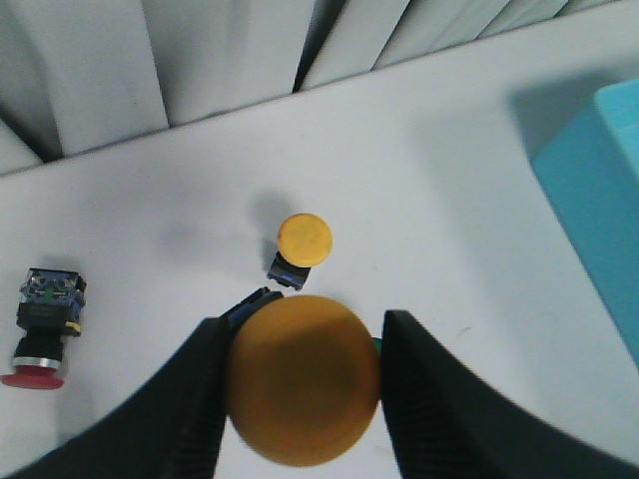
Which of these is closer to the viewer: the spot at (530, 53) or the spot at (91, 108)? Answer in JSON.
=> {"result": "spot at (91, 108)"}
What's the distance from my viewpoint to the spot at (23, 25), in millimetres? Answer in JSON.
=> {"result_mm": 247}
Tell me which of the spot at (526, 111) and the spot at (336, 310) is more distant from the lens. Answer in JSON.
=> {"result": "spot at (526, 111)"}
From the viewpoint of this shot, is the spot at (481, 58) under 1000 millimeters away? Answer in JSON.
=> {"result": true}
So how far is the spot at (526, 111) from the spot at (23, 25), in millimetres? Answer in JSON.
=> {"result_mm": 444}
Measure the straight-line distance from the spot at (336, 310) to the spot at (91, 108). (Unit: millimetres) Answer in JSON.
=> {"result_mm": 314}
